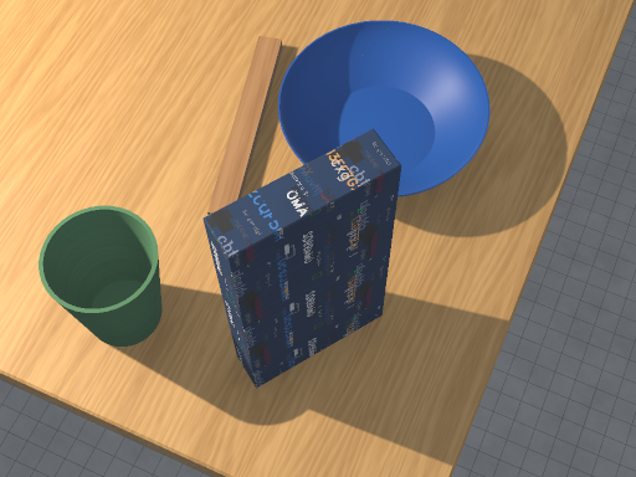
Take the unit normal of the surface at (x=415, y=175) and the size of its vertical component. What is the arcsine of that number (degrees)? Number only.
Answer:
56
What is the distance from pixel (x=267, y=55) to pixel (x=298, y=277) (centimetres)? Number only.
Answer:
31
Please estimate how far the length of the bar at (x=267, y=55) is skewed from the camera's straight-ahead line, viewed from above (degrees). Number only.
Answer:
13
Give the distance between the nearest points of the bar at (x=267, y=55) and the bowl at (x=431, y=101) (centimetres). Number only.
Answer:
3
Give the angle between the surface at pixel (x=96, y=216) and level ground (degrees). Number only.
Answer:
82
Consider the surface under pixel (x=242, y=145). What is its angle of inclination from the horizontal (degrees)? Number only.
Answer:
0
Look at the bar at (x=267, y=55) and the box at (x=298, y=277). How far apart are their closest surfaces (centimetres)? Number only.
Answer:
10
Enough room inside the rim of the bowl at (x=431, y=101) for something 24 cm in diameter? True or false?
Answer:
false
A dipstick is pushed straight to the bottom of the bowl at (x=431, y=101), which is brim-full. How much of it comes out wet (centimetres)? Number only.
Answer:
4
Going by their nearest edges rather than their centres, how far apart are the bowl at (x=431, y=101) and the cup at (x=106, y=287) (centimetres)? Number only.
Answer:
14
